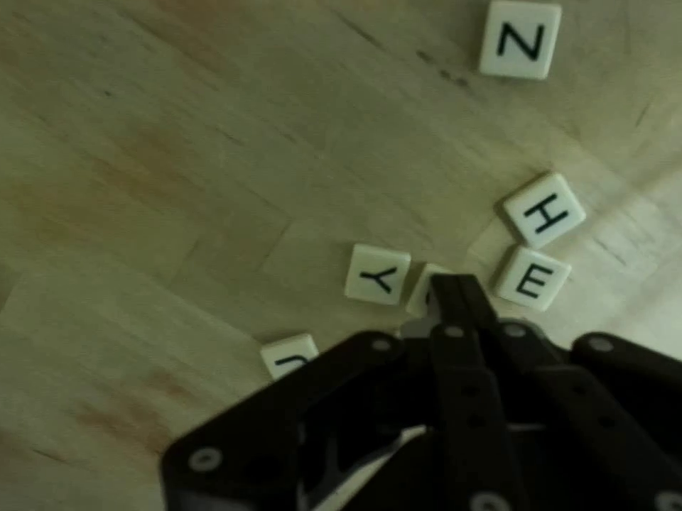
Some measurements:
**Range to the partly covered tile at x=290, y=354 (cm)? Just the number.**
18.3

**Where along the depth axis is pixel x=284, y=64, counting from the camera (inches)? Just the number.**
5.9

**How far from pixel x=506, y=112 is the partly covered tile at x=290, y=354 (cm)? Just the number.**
10.6

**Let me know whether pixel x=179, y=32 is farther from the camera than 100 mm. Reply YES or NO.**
YES

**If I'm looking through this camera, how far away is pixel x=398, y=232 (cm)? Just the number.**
16.7

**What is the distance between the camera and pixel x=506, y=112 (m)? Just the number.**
0.151

